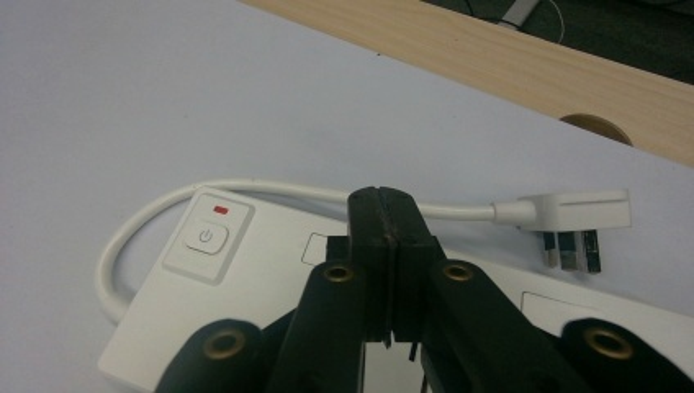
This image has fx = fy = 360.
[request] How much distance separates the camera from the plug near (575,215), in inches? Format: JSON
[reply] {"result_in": 5.6}
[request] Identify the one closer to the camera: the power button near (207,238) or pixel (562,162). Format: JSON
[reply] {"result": "power button near (207,238)"}
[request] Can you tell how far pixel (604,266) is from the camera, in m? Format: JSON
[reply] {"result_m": 0.165}
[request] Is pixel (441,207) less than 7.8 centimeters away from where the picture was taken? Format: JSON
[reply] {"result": false}
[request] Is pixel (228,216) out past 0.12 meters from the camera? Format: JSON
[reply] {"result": true}
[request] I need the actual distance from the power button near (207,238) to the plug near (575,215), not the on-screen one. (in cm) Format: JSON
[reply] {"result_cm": 15.4}
